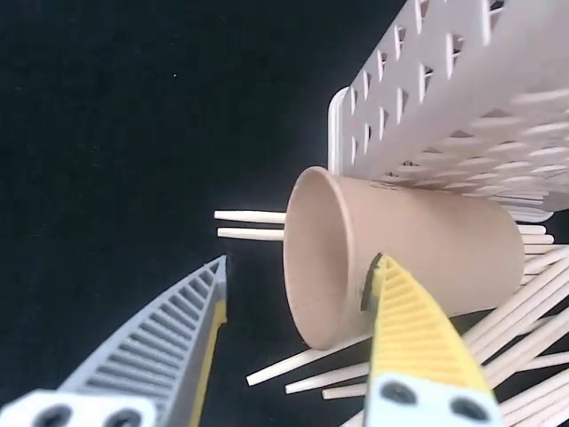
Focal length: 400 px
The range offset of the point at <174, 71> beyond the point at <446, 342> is 13.7 centimeters.
